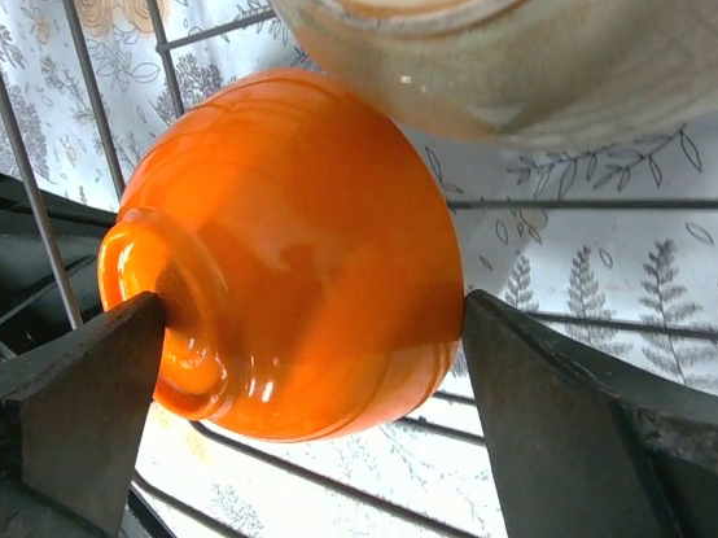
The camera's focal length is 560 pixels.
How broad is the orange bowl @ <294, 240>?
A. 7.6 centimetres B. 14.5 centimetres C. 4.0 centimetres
A

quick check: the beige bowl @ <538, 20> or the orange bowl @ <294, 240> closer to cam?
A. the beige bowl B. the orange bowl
A

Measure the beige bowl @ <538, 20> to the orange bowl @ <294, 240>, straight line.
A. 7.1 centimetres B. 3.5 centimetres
A

